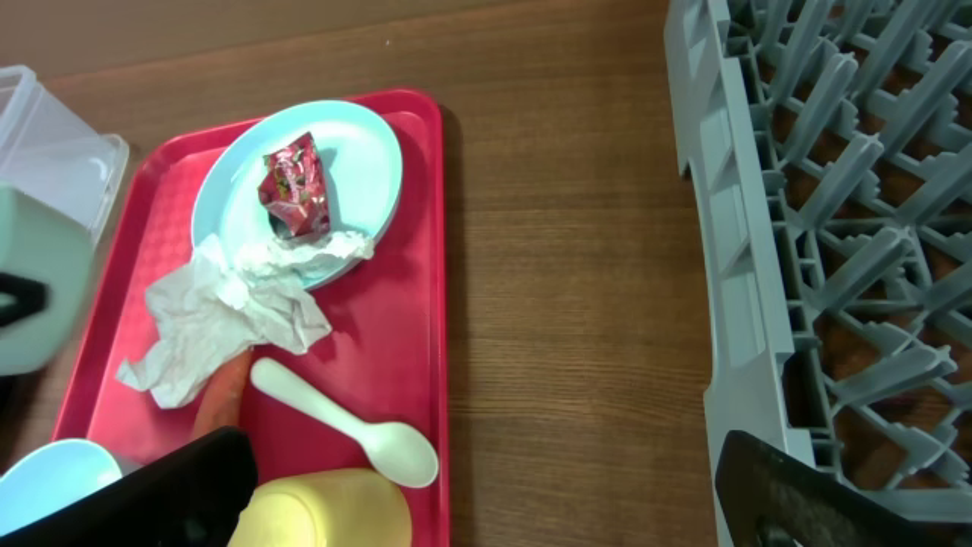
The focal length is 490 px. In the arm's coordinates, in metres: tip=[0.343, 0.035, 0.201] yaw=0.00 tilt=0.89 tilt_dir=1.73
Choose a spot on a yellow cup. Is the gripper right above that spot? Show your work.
Yellow cup: pixel (339, 508)
Spot straight below the gripper: (552, 491)
Error right in the image ≈ -0.096 m
Error up in the image ≈ -0.011 m
Image right, in the arm's axes = (cos(yaw), sin(yaw)) = (cos(0.00), sin(0.00)) = (1.000, 0.000)
Image up, in the arm's axes = (-sin(yaw), cos(yaw)) = (0.000, 1.000)
Move = error right · image right + error up · image up = -0.096 · (1.000, 0.000) + (-0.011) · (0.000, 1.000) = (-0.096, -0.011) m
Goal = tip + move = (0.343, 0.035) + (-0.096, -0.011) = (0.247, 0.024) m
Distance to move = √((-0.096)² + (-0.011)²) = 0.097 m
Lined up (within 0.02 m)? 0.097 ≥ 0.02, so no
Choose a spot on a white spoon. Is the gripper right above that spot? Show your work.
White spoon: pixel (400, 450)
Spot straight below the gripper: (552, 491)
Error right in the image ≈ -0.089 m
Error up in the image ≈ 0.021 m
Image right, in the arm's axes = (cos(yaw), sin(yaw)) = (cos(0.00), sin(0.00)) = (1.000, 0.000)
Image up, in the arm's axes = (-sin(yaw), cos(yaw)) = (0.000, 1.000)
Move = error right · image right + error up · image up = -0.089 · (1.000, 0.000) + 0.021 · (0.000, 1.000) = (-0.089, 0.021) m
Goal = tip + move = (0.343, 0.035) + (-0.089, 0.021) = (0.254, 0.056) m
Distance to move = √((-0.089)² + 0.021²) = 0.091 m
Lined up (within 0.02 m)? 0.091 ≥ 0.02, so no
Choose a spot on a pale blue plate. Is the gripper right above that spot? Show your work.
Pale blue plate: pixel (356, 142)
Spot straight below the gripper: (552, 491)
Error right in the image ≈ -0.149 m
Error up in the image ≈ 0.268 m
Image right, in the arm's axes = (cos(yaw), sin(yaw)) = (cos(0.00), sin(0.00)) = (1.000, 0.000)
Image up, in the arm's axes = (-sin(yaw), cos(yaw)) = (0.000, 1.000)
Move = error right · image right + error up · image up = -0.149 · (1.000, 0.000) + 0.268 · (0.000, 1.000) = (-0.149, 0.268) m
Goal = tip + move = (0.343, 0.035) + (-0.149, 0.268) = (0.194, 0.303) m
Distance to move = √((-0.149)² + 0.268²) = 0.307 m
Lined up (within 0.02 m)? 0.307 ≥ 0.02, so no
